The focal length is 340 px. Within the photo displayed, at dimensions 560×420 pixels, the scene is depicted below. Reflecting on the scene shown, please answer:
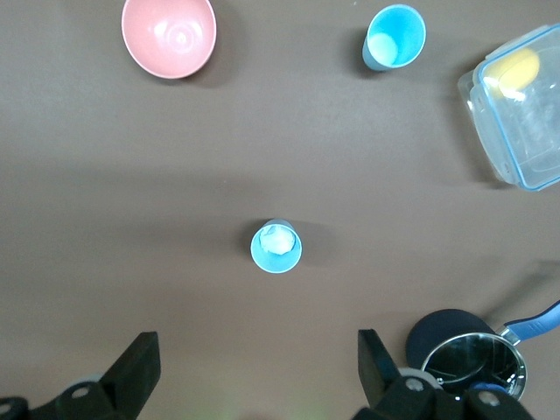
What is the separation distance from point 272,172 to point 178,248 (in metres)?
0.21

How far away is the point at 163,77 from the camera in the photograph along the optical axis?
487mm

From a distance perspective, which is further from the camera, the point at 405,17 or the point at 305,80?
the point at 305,80

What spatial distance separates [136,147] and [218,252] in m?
0.22

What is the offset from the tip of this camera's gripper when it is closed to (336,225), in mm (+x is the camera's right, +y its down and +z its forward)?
(103, -36, 410)

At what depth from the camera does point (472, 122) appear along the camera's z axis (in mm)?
530

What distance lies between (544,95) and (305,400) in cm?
64.4

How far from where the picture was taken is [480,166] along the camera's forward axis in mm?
544

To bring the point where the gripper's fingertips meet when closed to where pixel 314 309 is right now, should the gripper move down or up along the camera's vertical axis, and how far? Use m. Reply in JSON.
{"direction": "down", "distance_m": 0.116}

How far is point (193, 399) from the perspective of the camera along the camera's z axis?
2.157 ft

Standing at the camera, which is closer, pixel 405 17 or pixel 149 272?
pixel 405 17

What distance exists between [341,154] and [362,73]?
0.13 m

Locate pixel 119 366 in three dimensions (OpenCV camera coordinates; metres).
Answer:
(-0.058, 0.055, 0.119)

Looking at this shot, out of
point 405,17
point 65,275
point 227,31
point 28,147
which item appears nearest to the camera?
point 405,17

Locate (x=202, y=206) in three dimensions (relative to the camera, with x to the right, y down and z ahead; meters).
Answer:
(-0.135, -0.008, 0.574)

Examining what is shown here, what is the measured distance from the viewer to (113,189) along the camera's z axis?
1.879ft

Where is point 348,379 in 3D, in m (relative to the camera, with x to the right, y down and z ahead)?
(0.126, 0.318, 0.638)

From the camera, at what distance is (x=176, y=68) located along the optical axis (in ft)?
1.66

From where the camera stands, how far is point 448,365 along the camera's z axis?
1.903ft

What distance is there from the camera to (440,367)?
0.58m

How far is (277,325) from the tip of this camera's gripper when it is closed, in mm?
478

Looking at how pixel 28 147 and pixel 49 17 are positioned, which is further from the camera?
pixel 28 147

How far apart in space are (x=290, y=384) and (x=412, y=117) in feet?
1.73

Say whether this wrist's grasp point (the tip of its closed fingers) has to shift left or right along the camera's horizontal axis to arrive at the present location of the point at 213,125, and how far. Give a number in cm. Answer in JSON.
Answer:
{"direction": "left", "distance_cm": 10.0}

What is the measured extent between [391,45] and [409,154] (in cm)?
16.7

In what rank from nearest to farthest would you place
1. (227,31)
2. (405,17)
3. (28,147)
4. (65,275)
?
(405,17) → (227,31) → (28,147) → (65,275)

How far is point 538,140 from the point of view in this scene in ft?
1.59
